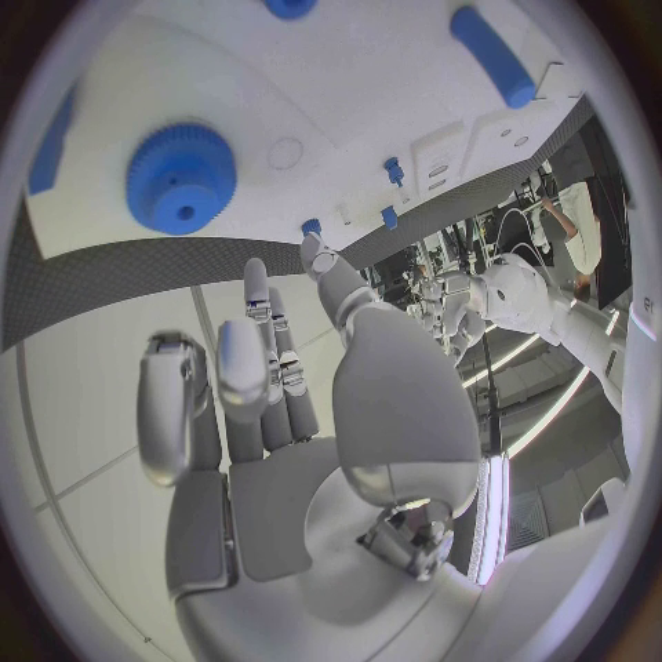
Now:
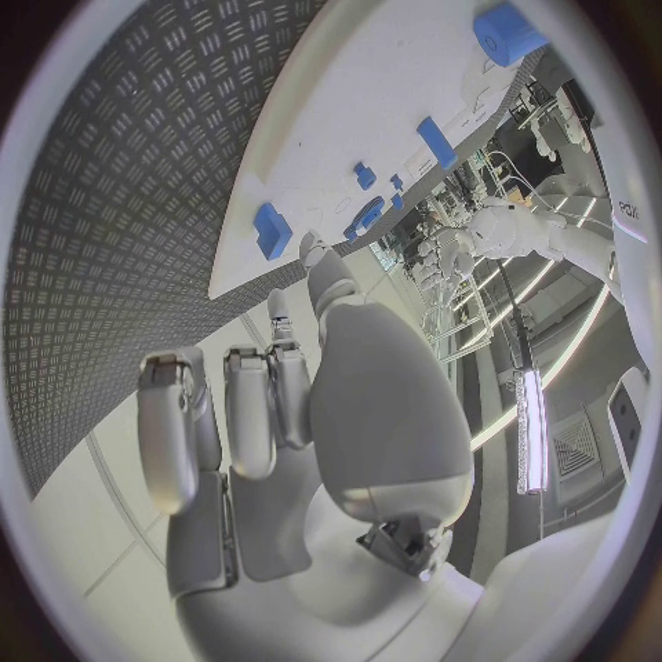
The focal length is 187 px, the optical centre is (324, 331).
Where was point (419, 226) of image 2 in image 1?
[406, 274]
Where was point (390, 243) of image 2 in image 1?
[375, 281]
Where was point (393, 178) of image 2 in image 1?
[396, 158]
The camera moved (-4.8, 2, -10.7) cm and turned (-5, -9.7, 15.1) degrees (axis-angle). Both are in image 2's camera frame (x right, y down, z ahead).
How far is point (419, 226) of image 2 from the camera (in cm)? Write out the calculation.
In image 1: (406, 274)
Lens distortion: too large to triangulate
Depth ≈ 167.9 cm
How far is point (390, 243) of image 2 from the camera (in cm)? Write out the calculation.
In image 1: (375, 281)
Lens distortion: too large to triangulate
Depth ≈ 193.9 cm
